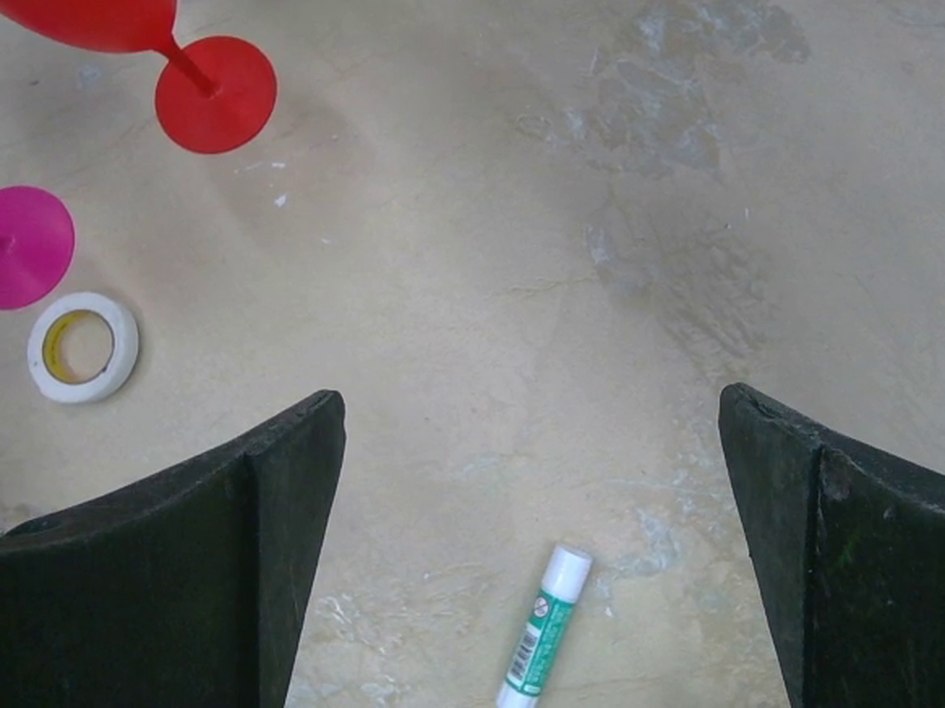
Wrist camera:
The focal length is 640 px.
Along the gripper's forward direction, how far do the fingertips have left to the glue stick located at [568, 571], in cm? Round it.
~2 cm
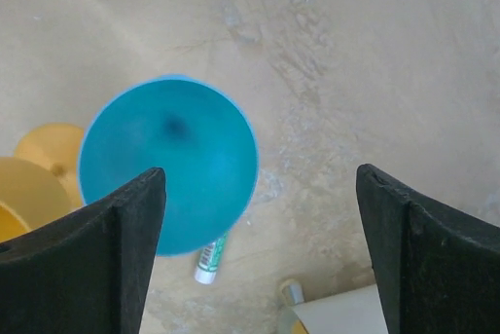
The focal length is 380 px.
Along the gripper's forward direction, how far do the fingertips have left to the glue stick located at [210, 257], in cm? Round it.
~4 cm
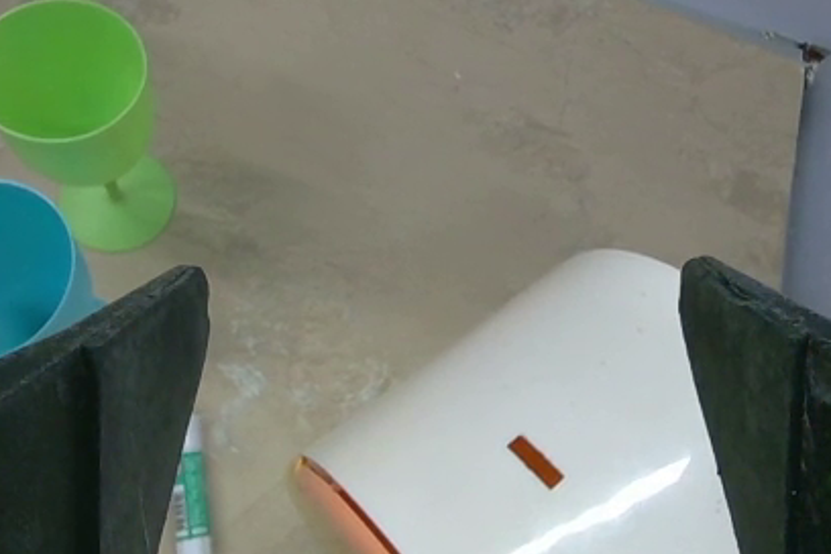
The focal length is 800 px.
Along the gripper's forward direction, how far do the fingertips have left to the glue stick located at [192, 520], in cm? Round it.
~5 cm
